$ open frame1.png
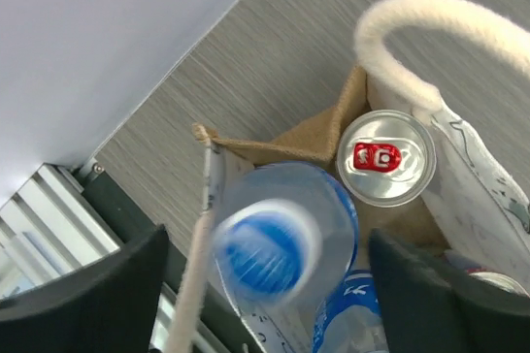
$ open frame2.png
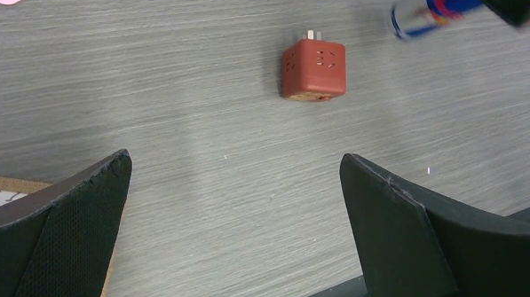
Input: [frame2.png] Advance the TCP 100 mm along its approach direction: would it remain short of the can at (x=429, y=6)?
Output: yep
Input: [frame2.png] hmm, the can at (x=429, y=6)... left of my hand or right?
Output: The can at (x=429, y=6) lies to the gripper's right.
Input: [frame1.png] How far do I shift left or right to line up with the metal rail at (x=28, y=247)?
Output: Centering the tool tip on the metal rail at (x=28, y=247) calls for a sideways translation of 242 mm to the left.
